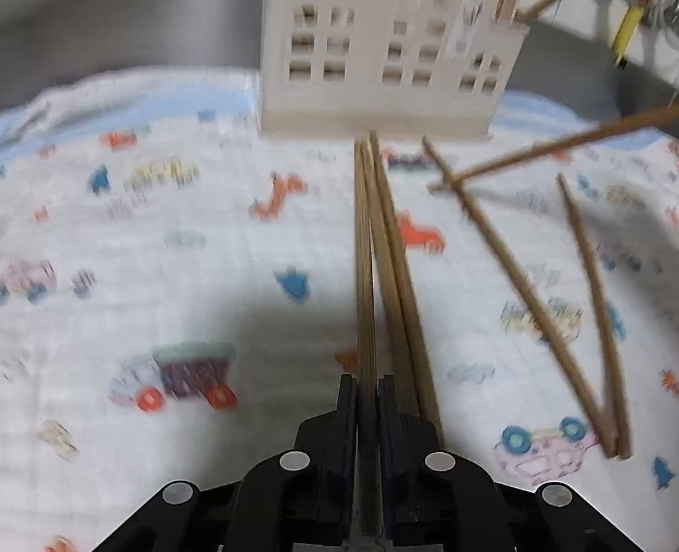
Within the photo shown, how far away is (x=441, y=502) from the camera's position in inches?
2.70

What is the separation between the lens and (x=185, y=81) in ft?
0.913

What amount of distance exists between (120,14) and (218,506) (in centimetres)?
35.4

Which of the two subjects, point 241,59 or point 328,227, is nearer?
point 328,227

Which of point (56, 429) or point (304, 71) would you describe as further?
point (304, 71)

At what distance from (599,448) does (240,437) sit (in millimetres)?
153

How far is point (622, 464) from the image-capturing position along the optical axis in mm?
121

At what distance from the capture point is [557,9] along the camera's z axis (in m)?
0.313

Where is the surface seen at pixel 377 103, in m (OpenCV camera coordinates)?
(0.025, -0.121, 0.244)

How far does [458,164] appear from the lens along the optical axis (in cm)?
25.7

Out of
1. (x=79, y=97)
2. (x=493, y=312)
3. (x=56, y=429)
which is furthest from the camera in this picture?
(x=79, y=97)

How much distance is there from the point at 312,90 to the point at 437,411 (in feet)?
0.677

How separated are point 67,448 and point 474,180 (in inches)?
10.93

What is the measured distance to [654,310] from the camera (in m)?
0.187

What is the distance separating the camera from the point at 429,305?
0.172 metres

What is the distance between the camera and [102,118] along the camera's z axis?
259mm

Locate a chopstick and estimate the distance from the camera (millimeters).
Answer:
[364, 260], 186 millimeters

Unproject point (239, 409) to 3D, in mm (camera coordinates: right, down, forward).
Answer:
(-38, 49, 131)
